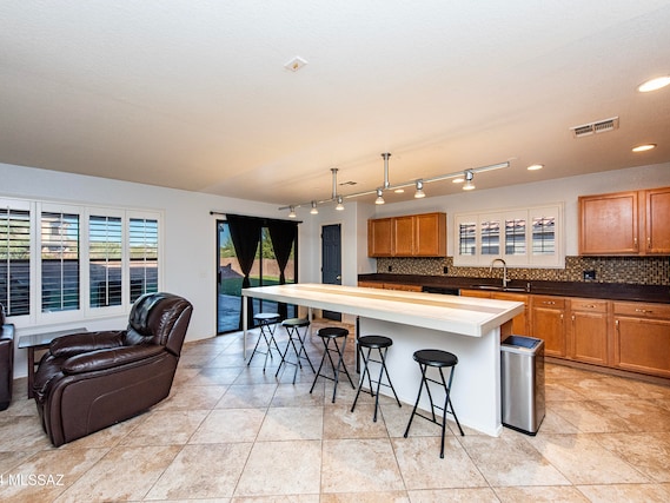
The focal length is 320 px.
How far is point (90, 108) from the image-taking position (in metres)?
2.28

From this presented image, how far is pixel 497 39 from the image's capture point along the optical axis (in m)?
1.54

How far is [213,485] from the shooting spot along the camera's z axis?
1947mm

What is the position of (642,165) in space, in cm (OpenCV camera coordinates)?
(365, -102, 373)

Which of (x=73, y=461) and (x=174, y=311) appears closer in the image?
(x=73, y=461)

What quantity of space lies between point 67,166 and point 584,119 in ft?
17.3

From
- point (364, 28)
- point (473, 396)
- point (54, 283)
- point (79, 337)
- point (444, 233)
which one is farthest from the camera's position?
point (444, 233)

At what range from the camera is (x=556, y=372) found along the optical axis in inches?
145

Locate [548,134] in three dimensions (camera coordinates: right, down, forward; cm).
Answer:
(187, -102, 276)

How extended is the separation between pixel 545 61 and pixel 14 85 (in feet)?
10.3

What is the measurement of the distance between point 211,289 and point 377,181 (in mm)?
3309

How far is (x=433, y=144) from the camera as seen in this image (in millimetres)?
3005

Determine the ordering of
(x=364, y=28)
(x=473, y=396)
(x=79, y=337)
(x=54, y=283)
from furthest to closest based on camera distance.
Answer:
(x=54, y=283) > (x=79, y=337) > (x=473, y=396) > (x=364, y=28)

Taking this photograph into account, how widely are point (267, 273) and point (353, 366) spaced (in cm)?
302

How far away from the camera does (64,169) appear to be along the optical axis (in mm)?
3876

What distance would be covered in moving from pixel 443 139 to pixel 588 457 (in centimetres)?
265

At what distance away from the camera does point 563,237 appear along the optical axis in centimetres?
436

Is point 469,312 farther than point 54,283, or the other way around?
point 54,283

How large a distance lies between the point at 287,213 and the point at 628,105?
5.20 metres

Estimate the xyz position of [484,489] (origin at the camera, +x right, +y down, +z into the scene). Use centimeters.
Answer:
(89, 141, 187)

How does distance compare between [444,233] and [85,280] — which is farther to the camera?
[444,233]

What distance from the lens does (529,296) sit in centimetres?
410

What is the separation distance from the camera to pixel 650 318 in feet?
10.9
